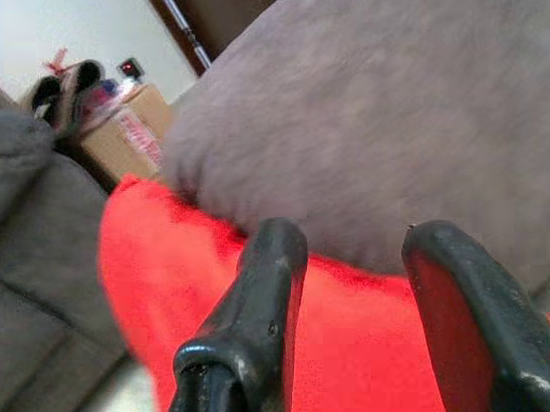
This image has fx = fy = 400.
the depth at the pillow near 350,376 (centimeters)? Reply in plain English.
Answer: Around 16 centimetres.
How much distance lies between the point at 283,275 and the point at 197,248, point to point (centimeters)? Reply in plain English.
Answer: It comes to 17 centimetres.
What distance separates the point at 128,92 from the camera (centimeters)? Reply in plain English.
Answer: 94 centimetres, roughly.
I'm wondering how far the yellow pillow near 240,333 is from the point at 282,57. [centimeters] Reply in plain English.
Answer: I can't answer that: there isn't a yellow pillow in the photo.
